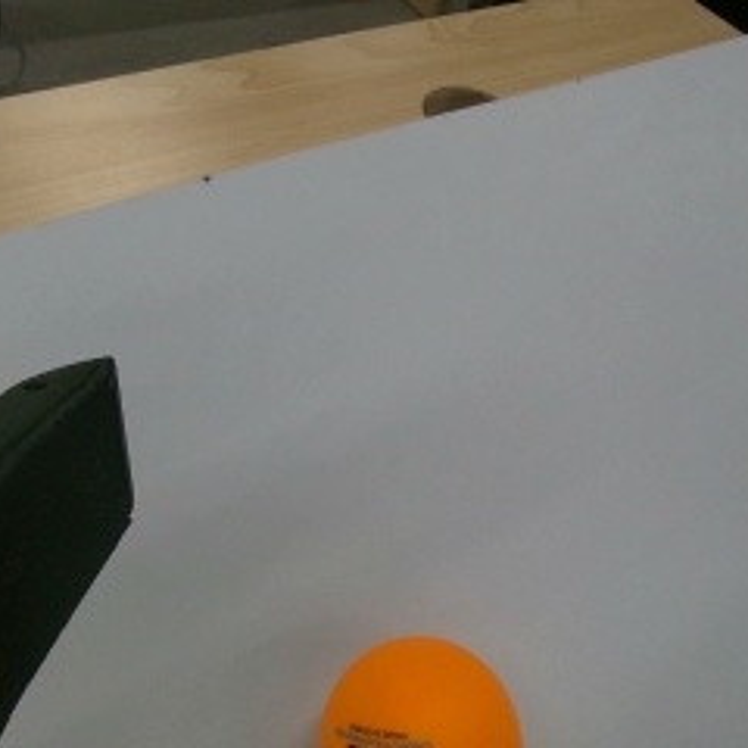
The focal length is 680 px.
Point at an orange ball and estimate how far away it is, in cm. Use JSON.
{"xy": [422, 699], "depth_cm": 12.4}
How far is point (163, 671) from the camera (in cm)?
15.3
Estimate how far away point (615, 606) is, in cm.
18.0
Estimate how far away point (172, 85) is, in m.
0.313
